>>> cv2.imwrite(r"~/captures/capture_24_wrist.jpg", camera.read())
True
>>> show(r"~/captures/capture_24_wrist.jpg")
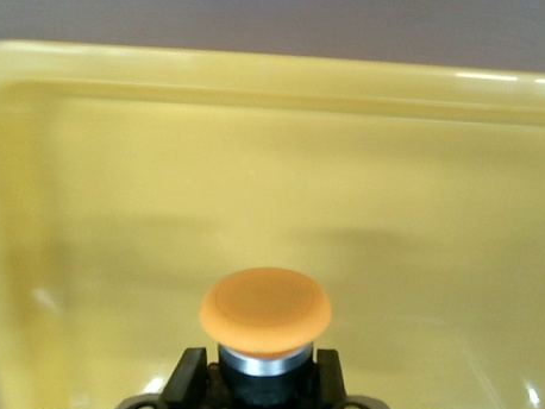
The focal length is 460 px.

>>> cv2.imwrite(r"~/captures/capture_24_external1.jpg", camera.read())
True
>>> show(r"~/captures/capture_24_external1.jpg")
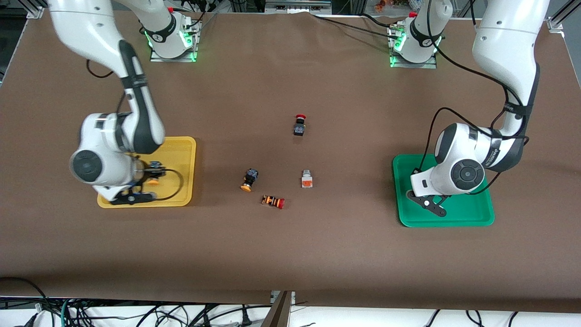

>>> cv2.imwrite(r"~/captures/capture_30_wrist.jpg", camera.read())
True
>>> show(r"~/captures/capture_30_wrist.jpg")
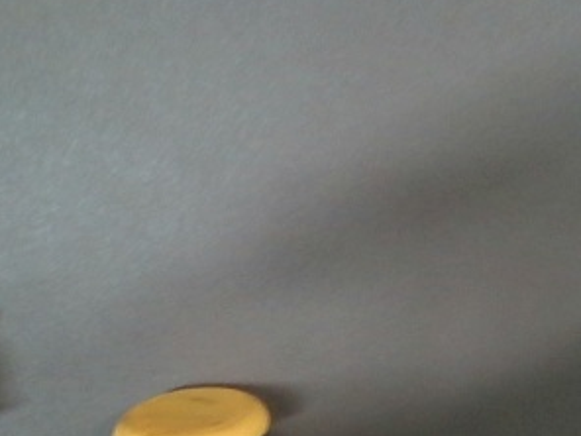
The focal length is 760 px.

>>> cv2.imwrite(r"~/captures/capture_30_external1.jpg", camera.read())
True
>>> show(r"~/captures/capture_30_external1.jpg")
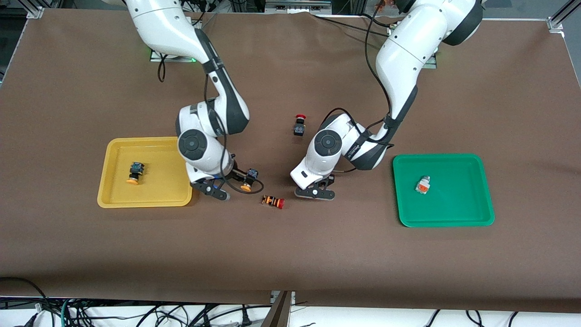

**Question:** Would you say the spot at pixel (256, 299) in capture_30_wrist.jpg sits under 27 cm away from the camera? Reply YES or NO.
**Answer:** YES.

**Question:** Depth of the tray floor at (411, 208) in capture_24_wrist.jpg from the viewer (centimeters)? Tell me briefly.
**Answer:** Somewhere near 21.7 cm.

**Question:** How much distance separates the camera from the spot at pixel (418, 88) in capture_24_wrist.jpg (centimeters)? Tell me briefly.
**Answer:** Maybe 17.1 cm.

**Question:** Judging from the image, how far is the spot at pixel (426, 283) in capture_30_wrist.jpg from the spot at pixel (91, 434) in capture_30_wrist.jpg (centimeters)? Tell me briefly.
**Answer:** About 10.4 cm, straight-line.

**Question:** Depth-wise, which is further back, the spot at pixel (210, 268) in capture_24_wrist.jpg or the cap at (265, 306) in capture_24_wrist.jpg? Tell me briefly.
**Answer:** The spot at pixel (210, 268) in capture_24_wrist.jpg is further.

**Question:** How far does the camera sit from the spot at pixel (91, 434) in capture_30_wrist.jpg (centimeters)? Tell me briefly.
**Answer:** Approximately 21.4 cm.

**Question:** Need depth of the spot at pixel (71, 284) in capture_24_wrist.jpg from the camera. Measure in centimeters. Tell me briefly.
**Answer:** Roughly 23.4 cm.

